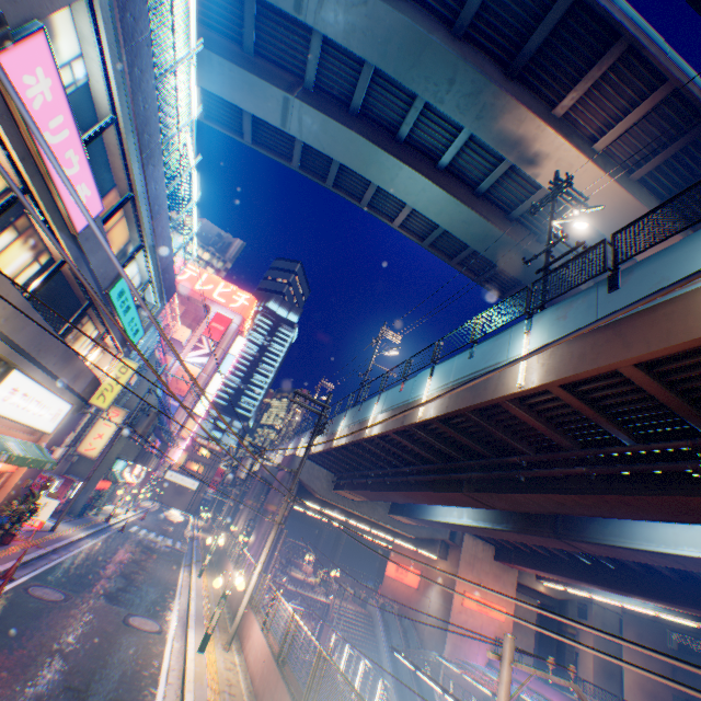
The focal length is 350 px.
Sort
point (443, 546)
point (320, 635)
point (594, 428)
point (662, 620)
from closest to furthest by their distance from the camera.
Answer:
point (594, 428), point (320, 635), point (443, 546), point (662, 620)

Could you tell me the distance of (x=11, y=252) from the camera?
866 cm

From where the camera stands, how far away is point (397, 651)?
19172 mm

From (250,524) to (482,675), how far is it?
22.1 meters

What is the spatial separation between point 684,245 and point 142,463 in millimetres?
35567

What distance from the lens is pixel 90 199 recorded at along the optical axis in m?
9.16

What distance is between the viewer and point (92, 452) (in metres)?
21.9

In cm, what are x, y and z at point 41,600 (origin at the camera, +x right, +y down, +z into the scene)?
(-947, 766, 1073)

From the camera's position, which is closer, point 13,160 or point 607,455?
point 13,160

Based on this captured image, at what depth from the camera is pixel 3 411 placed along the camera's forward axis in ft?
34.9

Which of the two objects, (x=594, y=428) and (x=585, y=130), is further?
(x=585, y=130)

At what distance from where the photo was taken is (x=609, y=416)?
9.34m

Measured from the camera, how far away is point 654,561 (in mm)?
13836

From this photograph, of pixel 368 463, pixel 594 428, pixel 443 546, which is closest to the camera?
pixel 594 428

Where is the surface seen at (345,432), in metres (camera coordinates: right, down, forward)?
(-0.31, 5.08, 21.81)

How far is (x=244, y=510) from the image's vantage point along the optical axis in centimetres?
3922

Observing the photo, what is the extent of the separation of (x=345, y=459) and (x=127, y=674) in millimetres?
16350

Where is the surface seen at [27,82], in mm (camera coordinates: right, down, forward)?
(-5694, -4728, 6188)

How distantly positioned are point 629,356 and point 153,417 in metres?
22.3

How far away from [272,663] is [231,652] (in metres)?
3.37

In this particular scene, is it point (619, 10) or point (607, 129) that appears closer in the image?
point (619, 10)

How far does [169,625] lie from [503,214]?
26.2 metres

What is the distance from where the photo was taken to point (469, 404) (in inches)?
448
